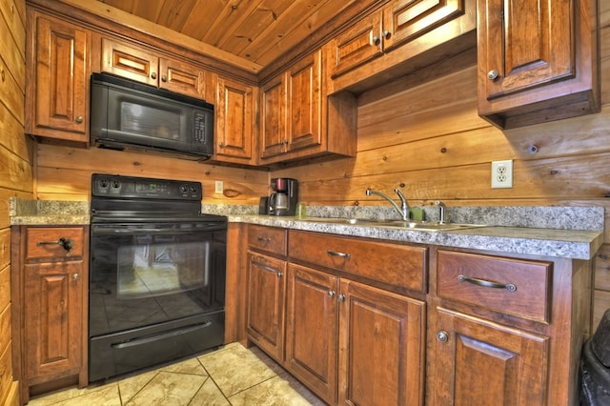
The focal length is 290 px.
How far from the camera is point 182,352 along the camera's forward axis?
5.79 ft

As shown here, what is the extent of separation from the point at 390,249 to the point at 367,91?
3.98 feet

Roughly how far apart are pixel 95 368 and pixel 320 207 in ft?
5.30

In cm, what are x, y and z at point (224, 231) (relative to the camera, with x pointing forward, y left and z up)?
(193, 54, -19)

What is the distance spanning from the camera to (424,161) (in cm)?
157

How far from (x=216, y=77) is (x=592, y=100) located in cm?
213

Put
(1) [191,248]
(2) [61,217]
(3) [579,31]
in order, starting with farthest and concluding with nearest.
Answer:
(1) [191,248] → (2) [61,217] → (3) [579,31]

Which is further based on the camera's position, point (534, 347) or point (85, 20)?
point (85, 20)

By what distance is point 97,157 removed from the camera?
195cm

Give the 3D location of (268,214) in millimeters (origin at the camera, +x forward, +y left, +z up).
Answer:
(2430, 311, -101)

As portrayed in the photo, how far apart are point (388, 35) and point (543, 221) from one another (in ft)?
3.54

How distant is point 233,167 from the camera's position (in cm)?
251

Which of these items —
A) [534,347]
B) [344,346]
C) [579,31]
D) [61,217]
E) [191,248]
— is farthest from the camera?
[191,248]

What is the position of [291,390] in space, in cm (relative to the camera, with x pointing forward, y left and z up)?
(150, 7, -98)

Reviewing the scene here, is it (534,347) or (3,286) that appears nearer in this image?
(534,347)

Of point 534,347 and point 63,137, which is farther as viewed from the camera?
point 63,137

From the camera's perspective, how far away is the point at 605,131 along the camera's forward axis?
3.43 feet

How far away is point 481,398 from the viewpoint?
0.80 m

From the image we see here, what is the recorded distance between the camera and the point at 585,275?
0.95 meters

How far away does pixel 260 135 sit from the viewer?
237 centimetres

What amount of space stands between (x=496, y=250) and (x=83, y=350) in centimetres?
192

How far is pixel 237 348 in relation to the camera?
1.93 metres

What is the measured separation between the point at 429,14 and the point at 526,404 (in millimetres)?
1434
